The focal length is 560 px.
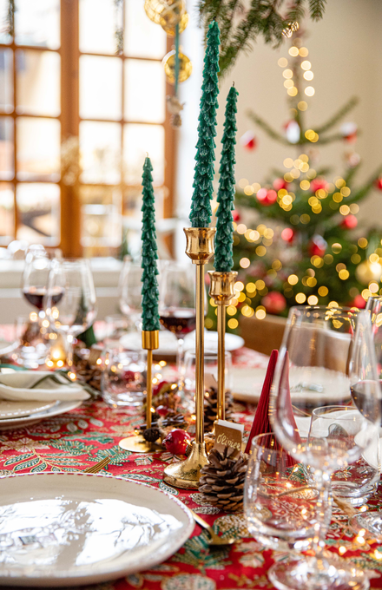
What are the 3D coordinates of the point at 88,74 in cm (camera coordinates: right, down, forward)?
(-65, -140, 356)

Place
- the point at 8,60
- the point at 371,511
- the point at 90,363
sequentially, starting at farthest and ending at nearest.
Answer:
the point at 8,60 > the point at 90,363 > the point at 371,511

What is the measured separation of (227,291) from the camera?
0.65 metres

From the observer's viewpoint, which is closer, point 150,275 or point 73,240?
point 150,275

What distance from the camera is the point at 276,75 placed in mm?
3537

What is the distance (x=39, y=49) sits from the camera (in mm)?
3438

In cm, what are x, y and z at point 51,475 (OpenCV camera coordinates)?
(-14, 19, 58)

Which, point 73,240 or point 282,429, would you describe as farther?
point 73,240

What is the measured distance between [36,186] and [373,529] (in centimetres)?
333

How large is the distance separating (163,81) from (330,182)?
1303 millimetres

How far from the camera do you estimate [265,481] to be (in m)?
0.51

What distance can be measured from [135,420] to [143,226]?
0.31 meters

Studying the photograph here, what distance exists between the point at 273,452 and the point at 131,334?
914 mm

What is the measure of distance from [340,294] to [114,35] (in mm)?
2222

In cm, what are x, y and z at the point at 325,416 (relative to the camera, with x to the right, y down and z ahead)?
(14, 13, 58)

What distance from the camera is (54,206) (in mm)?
3598

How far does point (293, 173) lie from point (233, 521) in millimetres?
2725

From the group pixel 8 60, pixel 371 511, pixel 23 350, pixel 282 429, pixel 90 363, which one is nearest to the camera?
pixel 282 429

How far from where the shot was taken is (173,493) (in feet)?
1.97

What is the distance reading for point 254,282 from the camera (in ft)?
9.53

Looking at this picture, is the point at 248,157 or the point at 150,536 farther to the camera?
the point at 248,157

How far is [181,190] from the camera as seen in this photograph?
3760mm

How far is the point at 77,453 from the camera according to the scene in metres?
0.72
